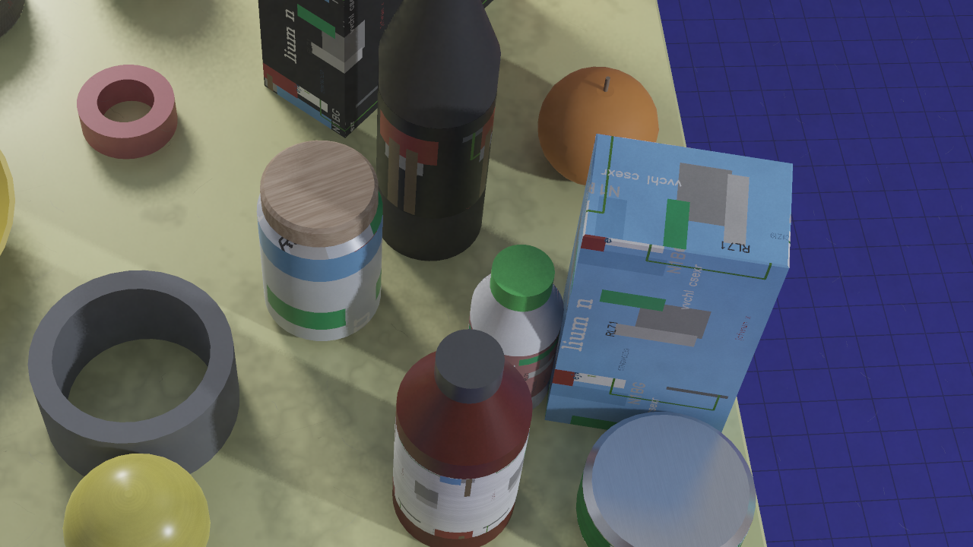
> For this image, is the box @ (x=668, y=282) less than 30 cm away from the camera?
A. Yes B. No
B. No
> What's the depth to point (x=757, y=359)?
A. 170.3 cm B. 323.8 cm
A. 170.3 cm
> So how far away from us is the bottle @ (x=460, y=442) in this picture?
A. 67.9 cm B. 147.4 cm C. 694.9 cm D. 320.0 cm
A. 67.9 cm
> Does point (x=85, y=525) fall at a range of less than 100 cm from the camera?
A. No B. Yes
B. Yes
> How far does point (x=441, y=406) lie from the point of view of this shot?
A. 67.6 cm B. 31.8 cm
A. 67.6 cm
